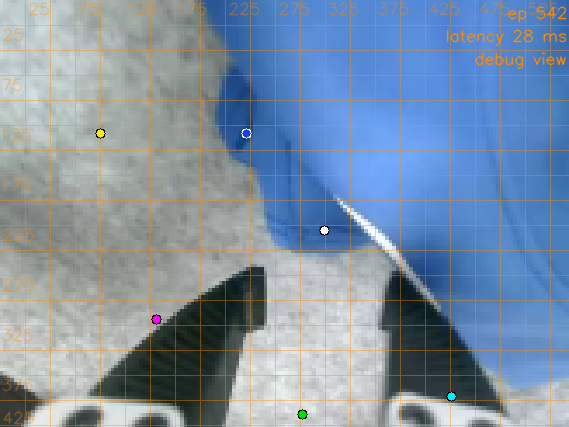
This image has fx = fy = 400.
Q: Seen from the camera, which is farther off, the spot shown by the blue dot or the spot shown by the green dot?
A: spot shown by the green dot
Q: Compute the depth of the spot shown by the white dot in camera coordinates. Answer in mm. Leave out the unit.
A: 158
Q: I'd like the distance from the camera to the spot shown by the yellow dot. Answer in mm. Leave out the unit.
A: 144
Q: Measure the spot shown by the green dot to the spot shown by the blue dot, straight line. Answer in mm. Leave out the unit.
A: 169
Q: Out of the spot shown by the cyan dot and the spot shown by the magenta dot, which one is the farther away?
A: spot shown by the magenta dot
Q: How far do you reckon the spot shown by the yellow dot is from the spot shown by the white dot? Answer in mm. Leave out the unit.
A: 90
